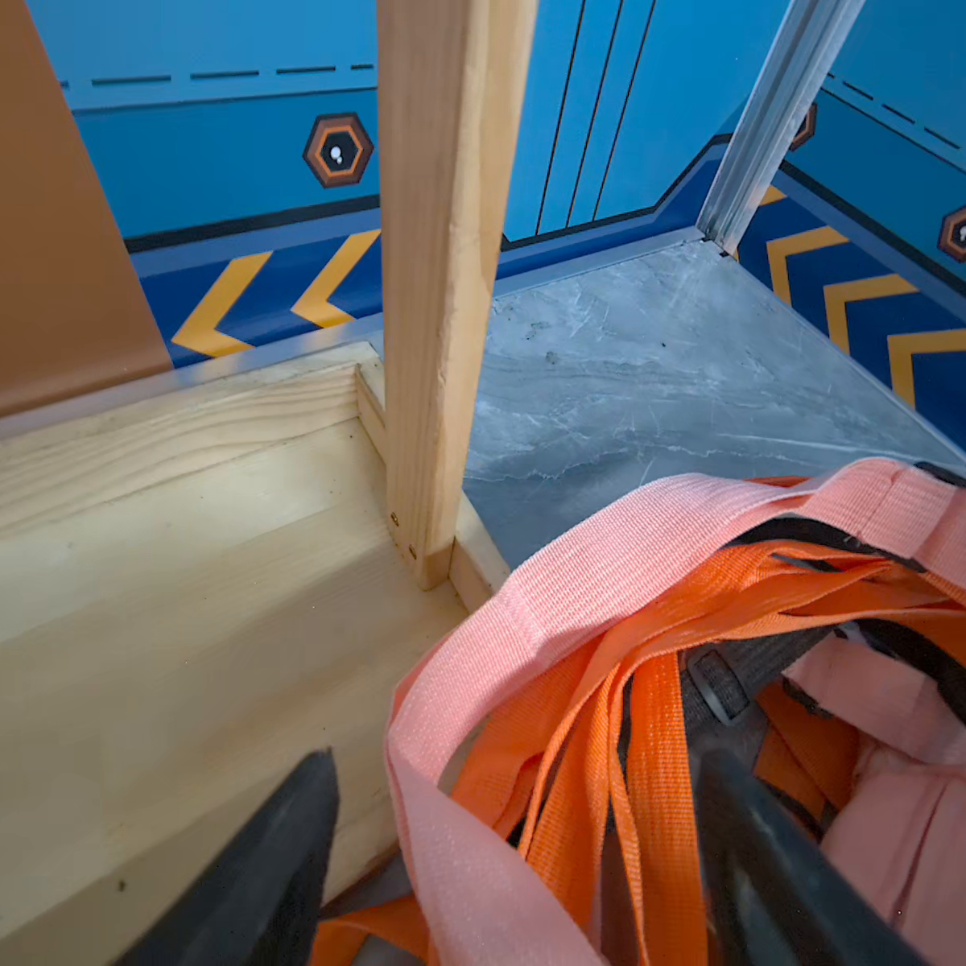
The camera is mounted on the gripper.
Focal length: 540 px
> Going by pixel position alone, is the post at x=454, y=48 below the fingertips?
no
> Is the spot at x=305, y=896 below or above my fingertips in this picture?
below
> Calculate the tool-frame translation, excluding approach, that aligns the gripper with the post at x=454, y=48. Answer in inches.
0.5 in left, 4.4 in up
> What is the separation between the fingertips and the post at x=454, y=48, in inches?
5.3 in
